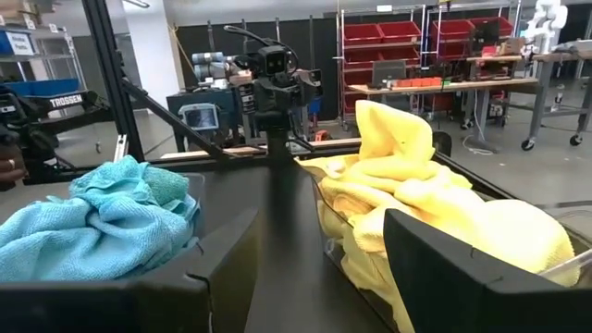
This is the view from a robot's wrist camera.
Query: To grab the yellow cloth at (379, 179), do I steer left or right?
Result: Right
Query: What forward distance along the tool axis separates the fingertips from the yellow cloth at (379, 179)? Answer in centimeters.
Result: 21.3 centimeters
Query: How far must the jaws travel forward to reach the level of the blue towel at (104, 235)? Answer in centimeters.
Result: 15.0 centimeters
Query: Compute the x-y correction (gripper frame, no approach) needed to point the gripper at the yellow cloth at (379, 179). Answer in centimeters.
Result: Right: 8.0 centimeters / down: 7.3 centimeters
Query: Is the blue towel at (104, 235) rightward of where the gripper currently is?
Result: No
